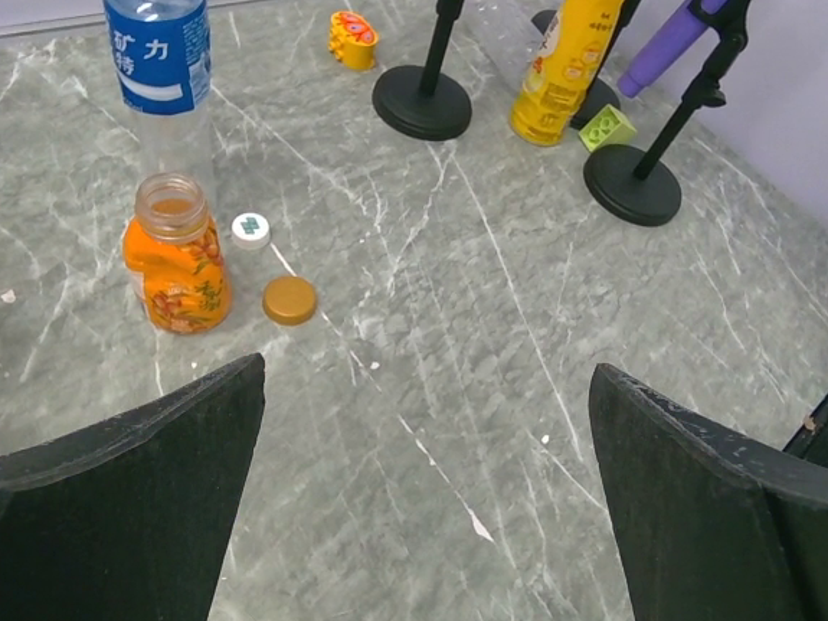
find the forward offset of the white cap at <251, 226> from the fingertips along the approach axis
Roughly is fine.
Roughly 26 cm ahead of the tips.
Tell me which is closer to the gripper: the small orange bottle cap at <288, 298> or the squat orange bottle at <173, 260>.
The squat orange bottle sits closer.
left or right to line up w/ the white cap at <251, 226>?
Confirmed: left.
